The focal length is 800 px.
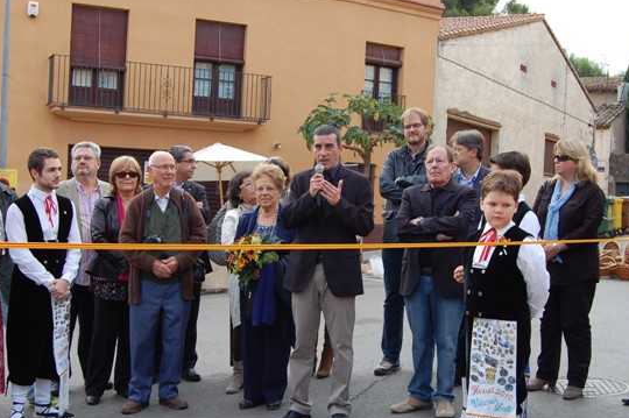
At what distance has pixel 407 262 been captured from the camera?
581 centimetres

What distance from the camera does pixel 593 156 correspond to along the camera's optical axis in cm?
3493

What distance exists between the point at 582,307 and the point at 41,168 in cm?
416

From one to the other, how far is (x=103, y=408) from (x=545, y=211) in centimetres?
381

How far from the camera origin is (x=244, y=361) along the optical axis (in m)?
6.18

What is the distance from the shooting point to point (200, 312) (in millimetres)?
10736

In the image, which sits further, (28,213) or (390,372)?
(390,372)

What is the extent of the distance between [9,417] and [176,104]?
604 inches

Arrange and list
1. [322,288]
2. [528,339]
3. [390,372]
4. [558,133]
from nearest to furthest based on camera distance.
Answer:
1. [528,339]
2. [322,288]
3. [390,372]
4. [558,133]

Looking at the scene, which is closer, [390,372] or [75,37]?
[390,372]

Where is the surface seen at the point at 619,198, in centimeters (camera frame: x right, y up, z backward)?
(1103, 38, -2871)

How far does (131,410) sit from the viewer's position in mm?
5917

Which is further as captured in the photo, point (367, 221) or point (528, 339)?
point (367, 221)

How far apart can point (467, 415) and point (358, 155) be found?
57.2 feet

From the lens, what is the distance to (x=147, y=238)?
607 centimetres

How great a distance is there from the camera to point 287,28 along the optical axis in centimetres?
2156

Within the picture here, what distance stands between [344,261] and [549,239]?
185cm

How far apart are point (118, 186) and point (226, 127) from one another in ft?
48.2

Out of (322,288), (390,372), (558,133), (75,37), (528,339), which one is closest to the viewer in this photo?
(528,339)

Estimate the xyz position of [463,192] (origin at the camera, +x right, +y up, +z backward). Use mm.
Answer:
(1075, 118, -5779)

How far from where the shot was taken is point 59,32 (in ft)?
63.3

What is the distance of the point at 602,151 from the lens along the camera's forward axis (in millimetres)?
38703

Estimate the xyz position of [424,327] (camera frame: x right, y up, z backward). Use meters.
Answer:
(0.79, -0.86, -5.77)
